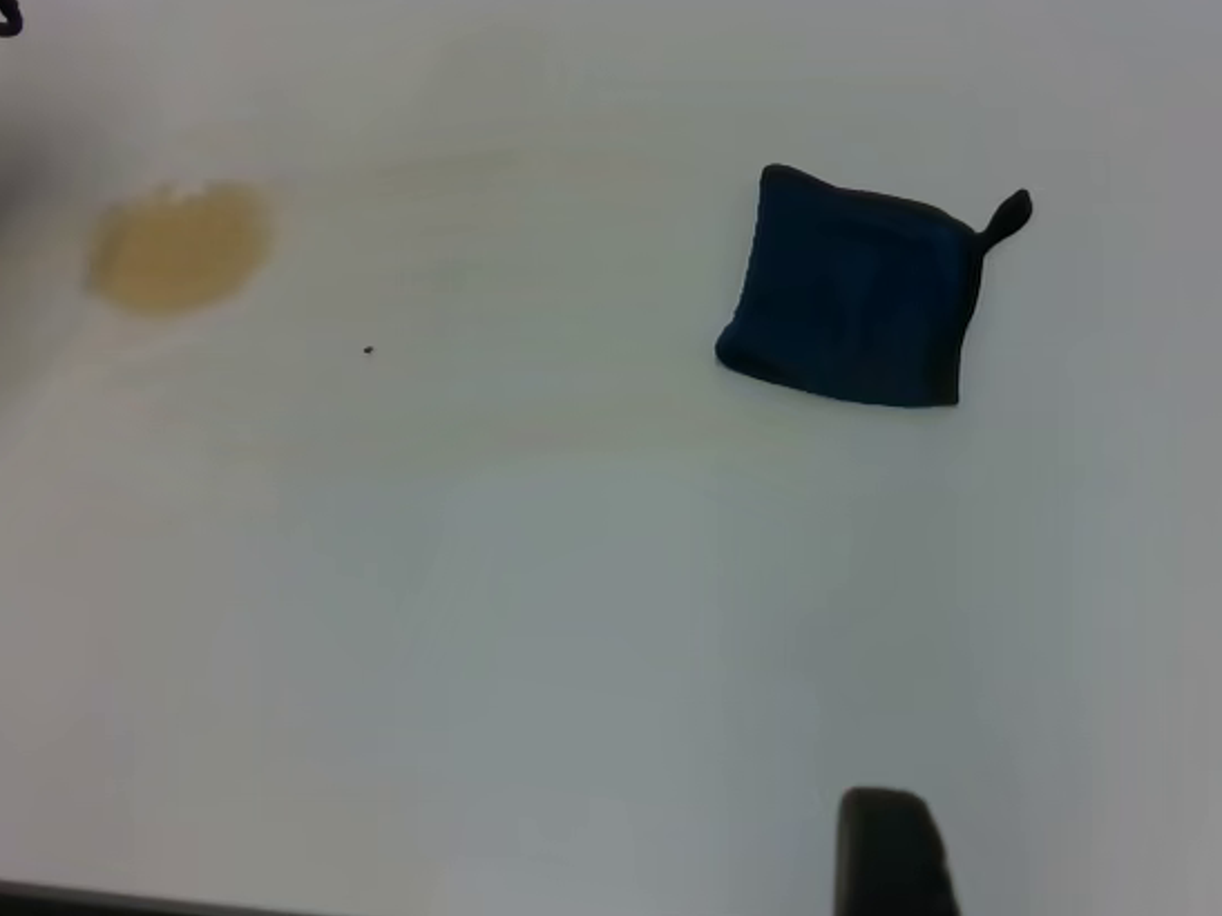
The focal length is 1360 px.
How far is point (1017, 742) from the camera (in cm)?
50.5
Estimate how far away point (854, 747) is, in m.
0.50
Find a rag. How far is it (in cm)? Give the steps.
Location: (856, 302)
Endpoints: (750, 250), (976, 306)
Span in the image = √((976 - 750)² + (306 - 250)²) = 233 px
True span ≈ 10.6 cm
Distance = focal length · true span / span in the image = 1360 · 10.6 / 233 = 61.9 cm
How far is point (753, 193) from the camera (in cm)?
65.7
